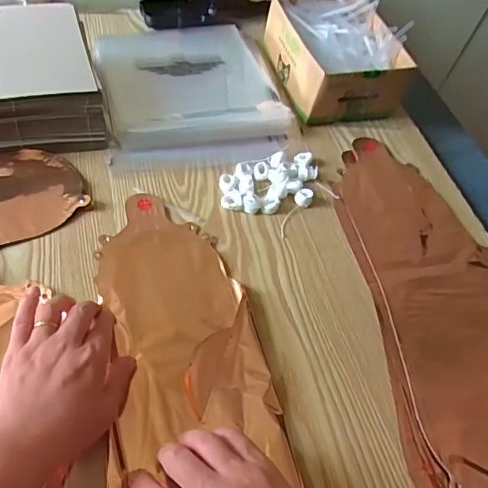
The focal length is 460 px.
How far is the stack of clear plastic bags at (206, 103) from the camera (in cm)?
60.8
